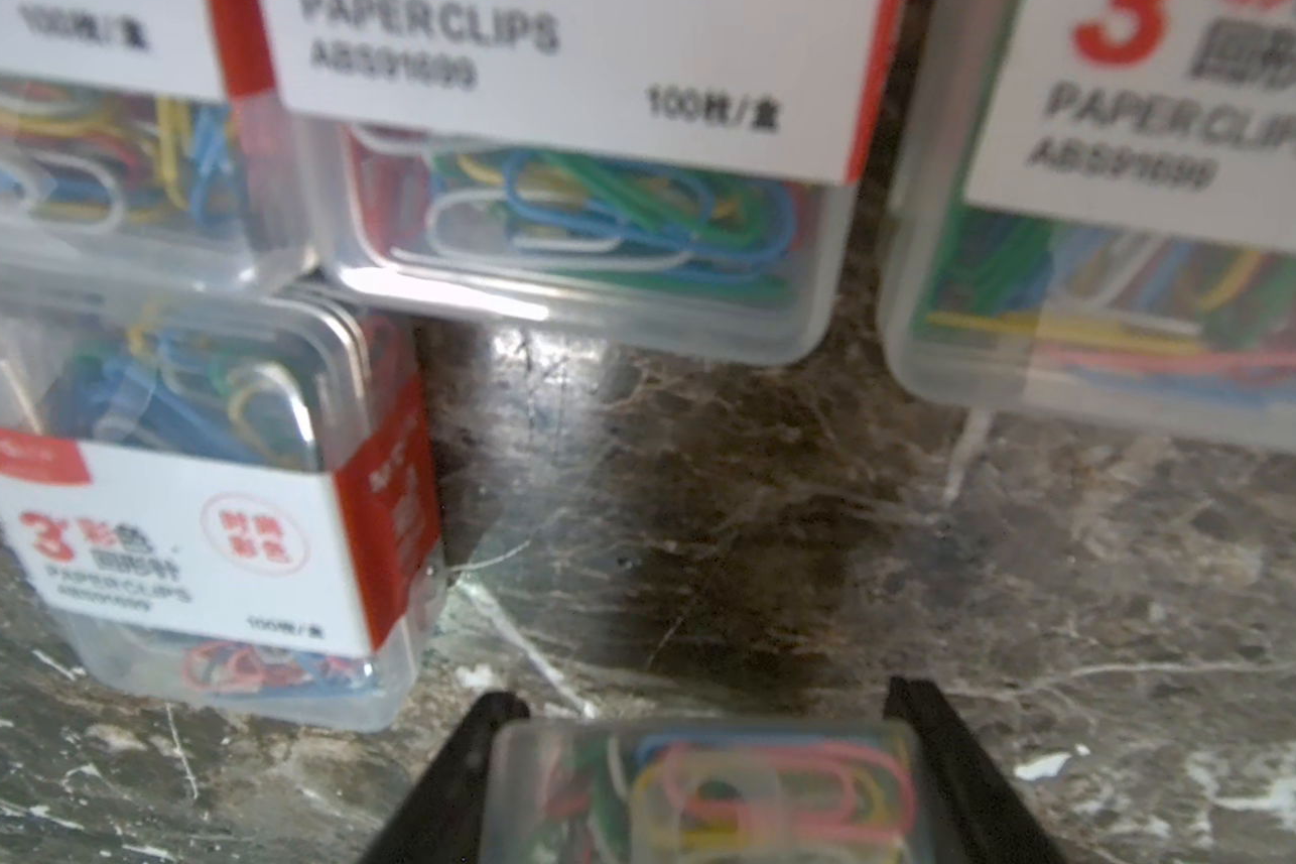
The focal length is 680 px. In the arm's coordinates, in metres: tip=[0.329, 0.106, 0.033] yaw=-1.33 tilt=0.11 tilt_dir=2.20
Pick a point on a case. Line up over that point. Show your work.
Case: pixel (70, 177)
Where the gripper would land: (726, 584)
Gap right in the image ≈ -0.065 m
Gap up in the image ≈ 0.071 m
Image right, in the arm's axes = (cos(yaw), sin(yaw)) = (cos(-1.33), sin(-1.33)) = (0.238, -0.971)
Image up, in the arm's axes = (-sin(yaw), cos(yaw)) = (0.971, 0.238)
Move = gap right × image right + gap up × image up = -0.065 × (0.238, -0.971) + 0.071 × (0.971, 0.238) = (0.053, 0.080) m
New position = tip + move = (0.329, 0.106) + (0.053, 0.080) = (0.382, 0.186) m
Length of the move = √(0.053² + 0.080²) = 0.096 m
Lined up to begin with (within 0.02 m)? 0.096 ≥ 0.02, so no
